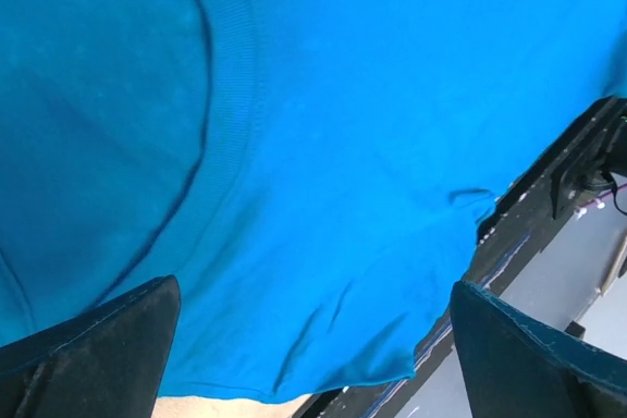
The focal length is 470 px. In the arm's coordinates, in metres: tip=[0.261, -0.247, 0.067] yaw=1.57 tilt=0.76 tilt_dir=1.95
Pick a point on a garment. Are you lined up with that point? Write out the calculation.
Garment: pixel (248, 120)
Spot straight below the gripper: (222, 211)
Gap right in the picture ~ 0.015 m
Gap up in the picture ~ 0.034 m
Picture right, in the arm's axes = (cos(yaw), sin(yaw)) = (cos(1.57), sin(1.57)) = (0.001, 1.000)
Picture up, in the arm's axes = (-sin(yaw), cos(yaw)) = (-1.000, 0.001)
Move = gap right * picture right + gap up * picture up = 0.015 * (0.001, 1.000) + 0.034 * (-1.000, 0.001) = (-0.034, 0.015) m
Target = tip + move = (0.261, -0.247) + (-0.034, 0.015) = (0.227, -0.232) m
Length of the move = sqrt((-0.034)**2 + 0.015**2) = 0.037 m
Lined up (within 0.02 m)? 0.037 >= 0.02, so no
